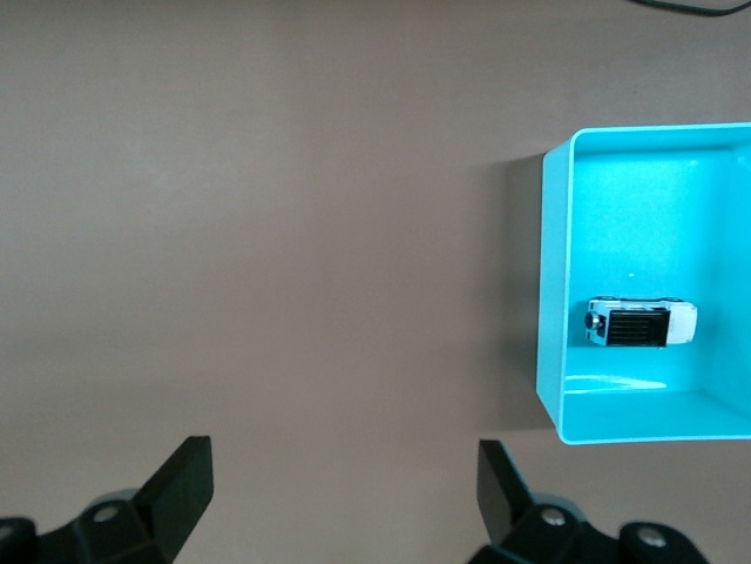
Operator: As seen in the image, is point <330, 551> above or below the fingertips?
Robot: below
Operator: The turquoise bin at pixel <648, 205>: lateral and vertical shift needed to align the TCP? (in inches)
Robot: right 11.7 in, then up 4.2 in
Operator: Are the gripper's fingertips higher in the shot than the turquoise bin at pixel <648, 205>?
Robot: no
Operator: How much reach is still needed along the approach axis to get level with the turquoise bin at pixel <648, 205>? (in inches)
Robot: 12.6 in
